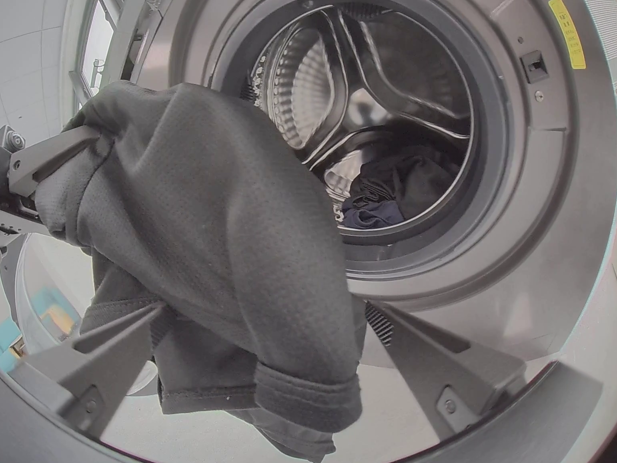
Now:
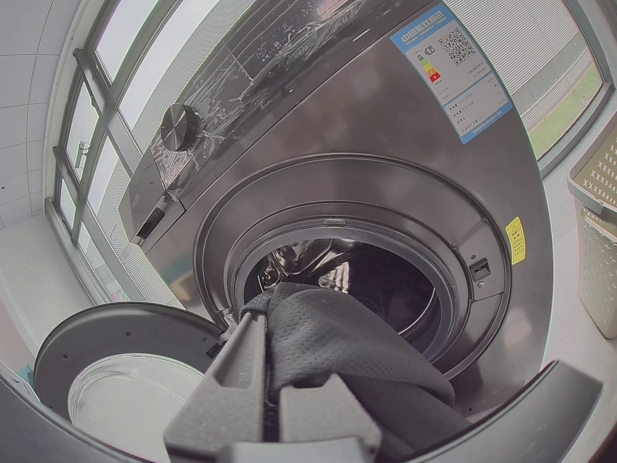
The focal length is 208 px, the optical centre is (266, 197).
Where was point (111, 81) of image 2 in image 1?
out of view
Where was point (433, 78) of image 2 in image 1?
out of view
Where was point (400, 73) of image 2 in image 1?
out of view
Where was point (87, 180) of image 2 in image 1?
hidden
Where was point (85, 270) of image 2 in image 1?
hidden
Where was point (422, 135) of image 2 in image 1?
out of view
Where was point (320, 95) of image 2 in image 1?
out of view
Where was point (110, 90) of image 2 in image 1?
[124, 3]
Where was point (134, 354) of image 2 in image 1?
hidden
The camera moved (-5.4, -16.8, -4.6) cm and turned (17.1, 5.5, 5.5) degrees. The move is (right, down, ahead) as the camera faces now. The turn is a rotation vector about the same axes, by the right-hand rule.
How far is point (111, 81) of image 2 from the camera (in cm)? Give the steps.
Match in image 1: out of view, so can't triangulate
Depth ≈ 138.8 cm
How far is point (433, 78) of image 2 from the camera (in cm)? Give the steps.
Match in image 1: out of view, so can't triangulate
Depth ≈ 12.8 cm
